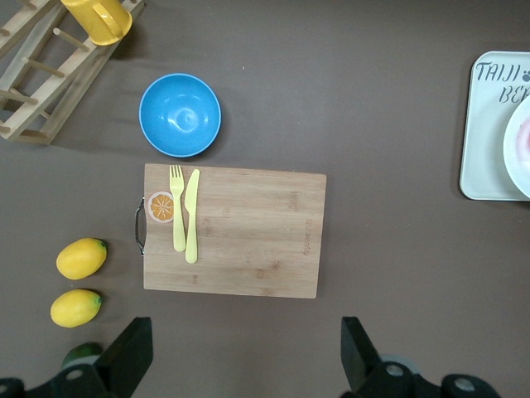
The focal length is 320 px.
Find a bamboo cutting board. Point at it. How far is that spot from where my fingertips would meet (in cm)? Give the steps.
Where the fingertips would meet: at (247, 324), depth ≈ 16.4 cm
Bamboo cutting board: at (249, 240), depth ≈ 59.6 cm
Ahead = object depth − fingertip depth = 59.6 − 16.4 = 43.2 cm
Right of the fingertips ≈ -2.3 cm
Down from the fingertips ≈ 0.9 cm
Total distance = √(ahead² + right² + down²) = √(43.2² + (-2.3)² + 0.9²) = 43.3 cm
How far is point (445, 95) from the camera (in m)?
0.58
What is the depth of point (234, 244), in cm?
59.7
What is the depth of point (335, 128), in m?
0.59
